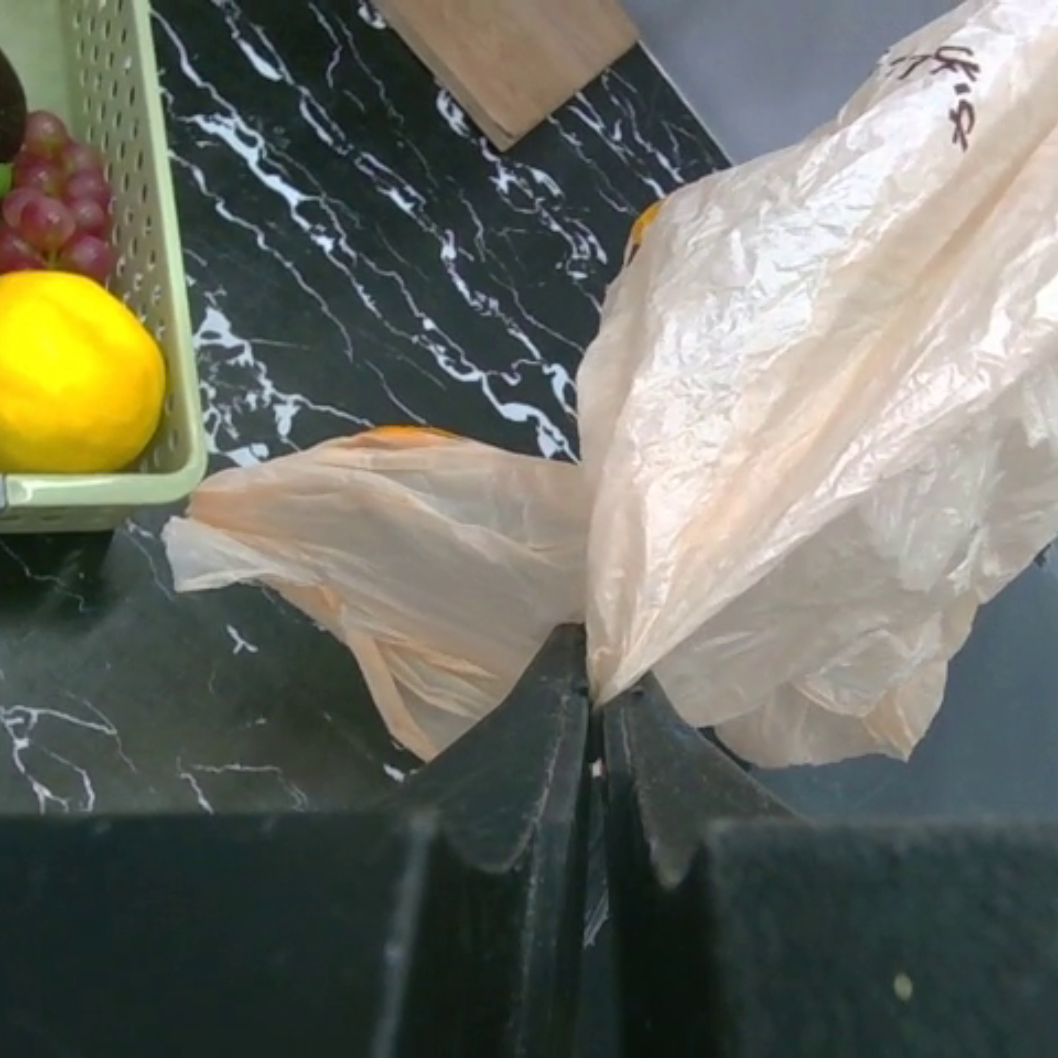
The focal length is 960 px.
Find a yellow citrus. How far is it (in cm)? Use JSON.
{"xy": [45, 371], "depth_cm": 29.9}
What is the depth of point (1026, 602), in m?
0.912
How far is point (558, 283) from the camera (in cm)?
62.1
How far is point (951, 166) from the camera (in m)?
0.156
